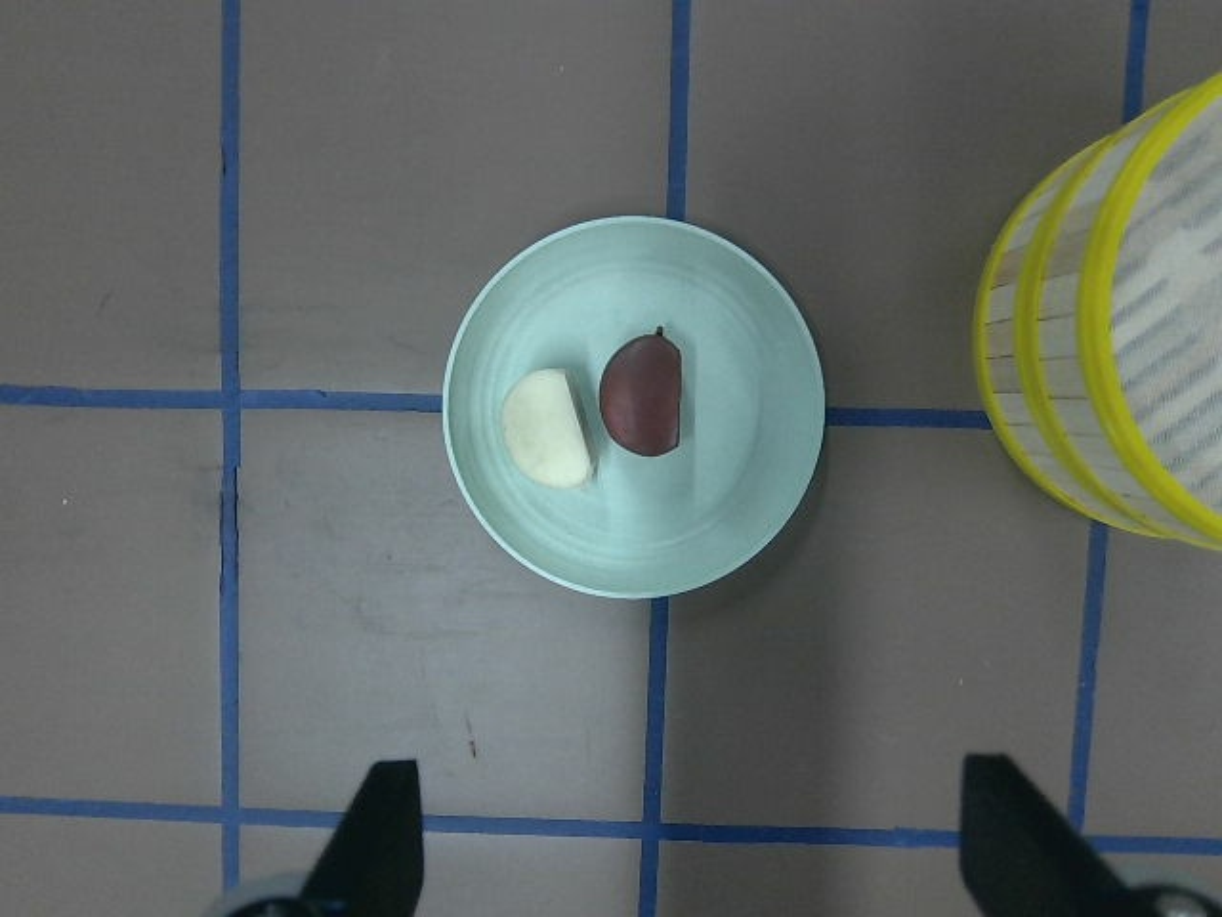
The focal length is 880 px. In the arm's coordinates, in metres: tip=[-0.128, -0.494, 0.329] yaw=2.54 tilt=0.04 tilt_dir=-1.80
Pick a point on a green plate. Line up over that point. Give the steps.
Green plate: pixel (659, 526)
Going straight down, the gripper lands at: (649, 527)
Error right in the picture ≈ 0.006 m
Error up in the picture ≈ 0.000 m
Picture right, in the arm's axes = (cos(yaw), sin(yaw)) = (cos(2.54), sin(2.54)) = (-0.824, 0.566)
Picture up, in the arm's axes = (-sin(yaw), cos(yaw)) = (-0.566, -0.824)
Move = error right * picture right + error up * picture up = 0.006 * (-0.824, 0.566) + 0.000 * (-0.566, -0.824) = (-0.005, 0.003) m
Target = tip + move = (-0.128, -0.494) + (-0.005, 0.003) = (-0.133, -0.491) m
Length of the move = sqrt((-0.005)^2 + 0.003^2) = 0.006 m
Lined up already (within 0.02 m)? 0.006 < 0.02, so yes
